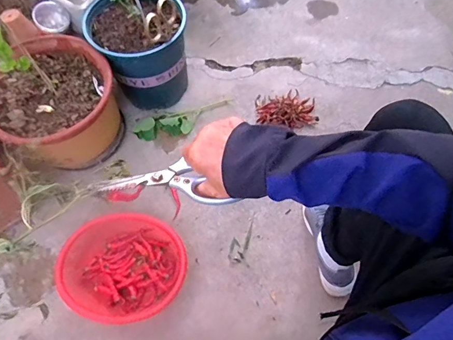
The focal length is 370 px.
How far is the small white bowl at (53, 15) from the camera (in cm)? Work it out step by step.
Edges: (31, 17), (70, 17)
Real size ≈ 10.3 cm
Size in pixels = 70 − 31 = 39 px
Depth = focal length × real size / size in pixels = 370 × 10.3 / 39 = 97.7 cm
